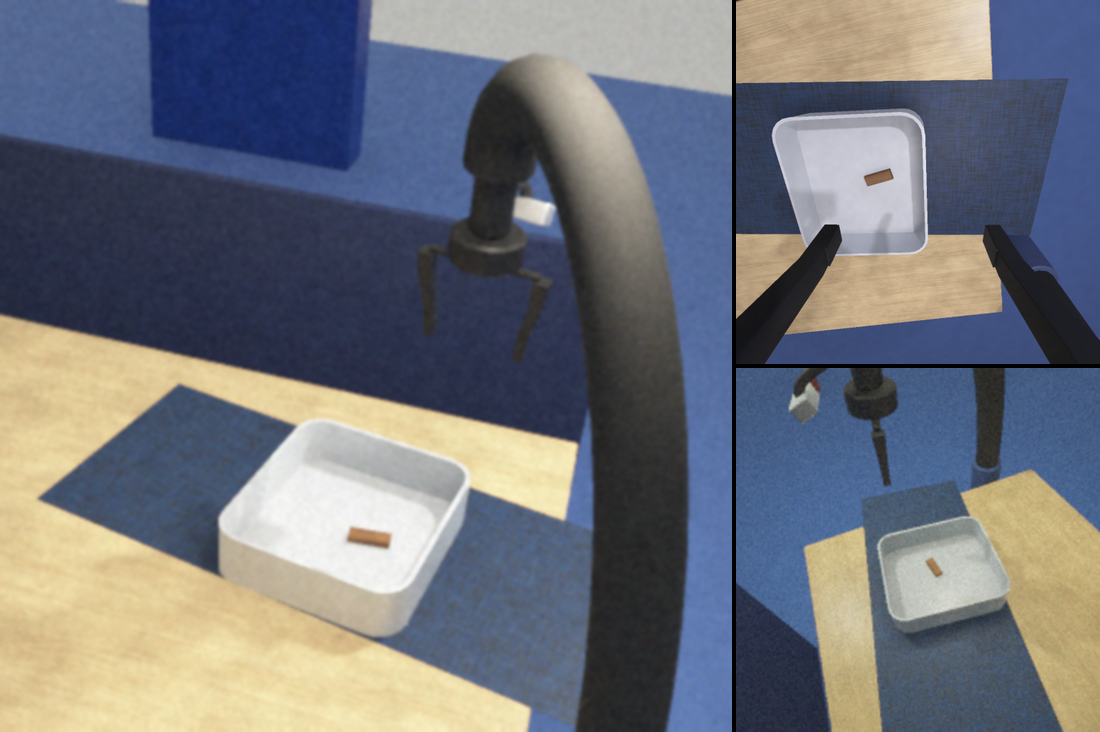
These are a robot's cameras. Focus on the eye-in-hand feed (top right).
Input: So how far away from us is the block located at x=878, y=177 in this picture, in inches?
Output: 15.2 inches
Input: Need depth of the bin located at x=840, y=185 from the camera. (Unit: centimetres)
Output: 40.3 centimetres
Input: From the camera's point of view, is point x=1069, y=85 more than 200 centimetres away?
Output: No
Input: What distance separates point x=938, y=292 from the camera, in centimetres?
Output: 51.7 centimetres
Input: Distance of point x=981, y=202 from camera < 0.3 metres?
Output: No
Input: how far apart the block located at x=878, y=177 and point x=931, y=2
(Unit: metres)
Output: 0.271 metres
